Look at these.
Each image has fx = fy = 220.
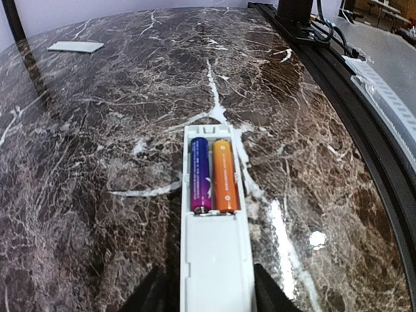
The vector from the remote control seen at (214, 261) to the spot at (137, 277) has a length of 0.044 metres.
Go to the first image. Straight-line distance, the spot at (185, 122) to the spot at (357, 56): 0.321 metres.
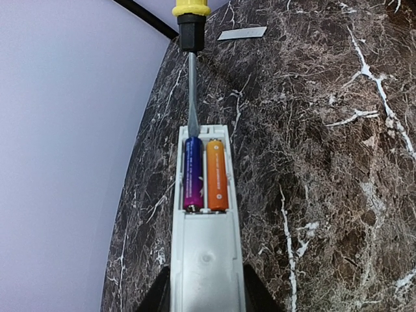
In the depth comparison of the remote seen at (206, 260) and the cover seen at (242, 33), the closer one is the remote.
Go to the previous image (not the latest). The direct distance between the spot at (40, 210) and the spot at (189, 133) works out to 0.112 metres.
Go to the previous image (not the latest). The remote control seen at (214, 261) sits 0.081 metres from the camera.
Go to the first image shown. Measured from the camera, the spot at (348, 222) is 0.111 metres away.
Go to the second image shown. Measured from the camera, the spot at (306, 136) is 0.267 metres away.
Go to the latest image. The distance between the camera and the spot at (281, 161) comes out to 0.282 metres.
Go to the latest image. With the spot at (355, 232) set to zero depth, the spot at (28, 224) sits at 0.246 metres.
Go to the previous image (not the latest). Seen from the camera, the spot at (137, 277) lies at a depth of 0.096 metres.
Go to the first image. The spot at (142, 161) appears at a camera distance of 0.144 metres.
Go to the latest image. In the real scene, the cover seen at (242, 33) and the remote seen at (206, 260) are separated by 0.492 metres, point to point.
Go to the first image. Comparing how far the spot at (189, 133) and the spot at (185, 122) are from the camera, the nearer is the spot at (189, 133).
